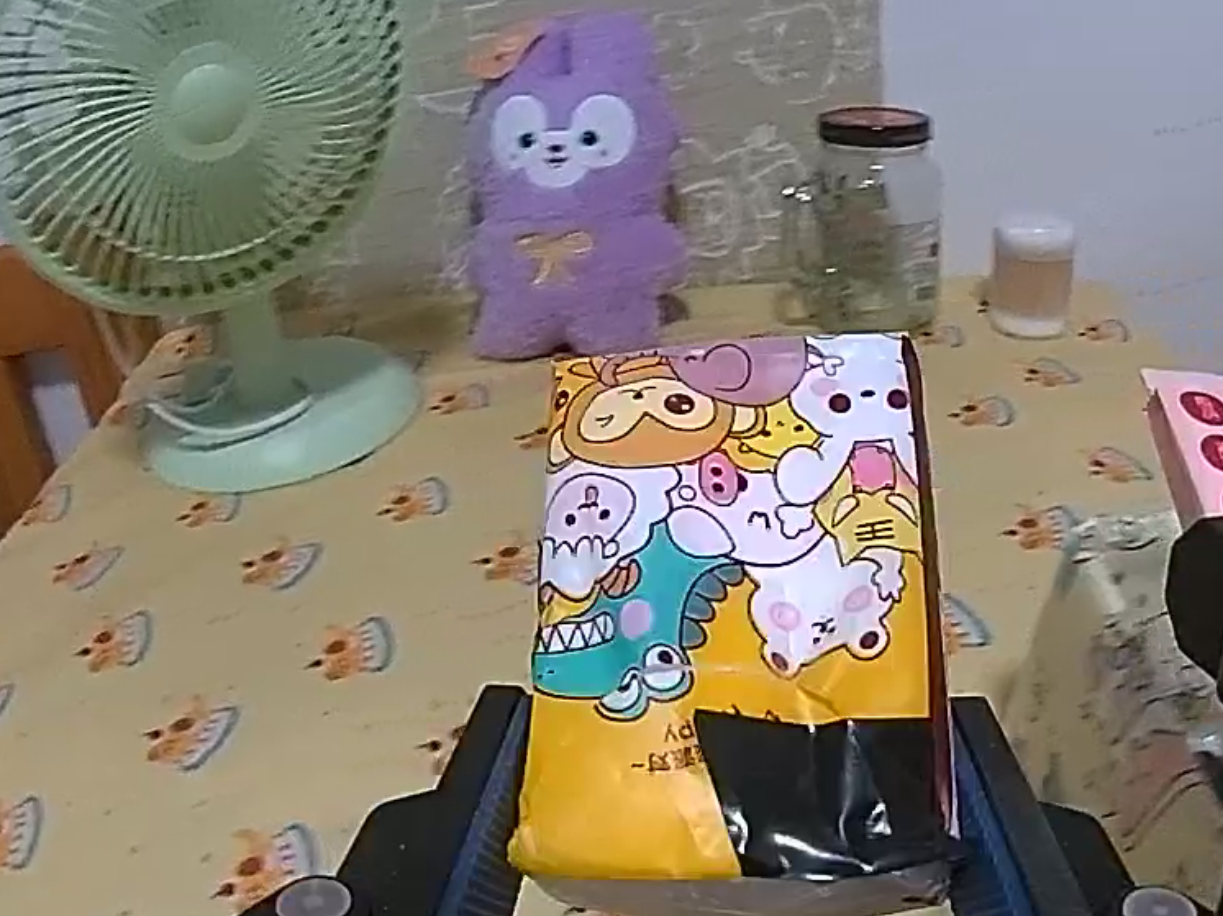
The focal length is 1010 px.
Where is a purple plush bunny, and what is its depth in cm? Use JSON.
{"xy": [572, 258], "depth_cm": 60.1}
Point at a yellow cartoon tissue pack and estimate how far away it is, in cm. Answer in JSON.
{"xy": [736, 626], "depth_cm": 11.1}
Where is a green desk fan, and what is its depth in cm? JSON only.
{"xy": [182, 87], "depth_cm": 36.3}
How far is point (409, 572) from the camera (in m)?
0.435
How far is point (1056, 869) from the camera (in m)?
0.080
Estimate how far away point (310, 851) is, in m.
0.295
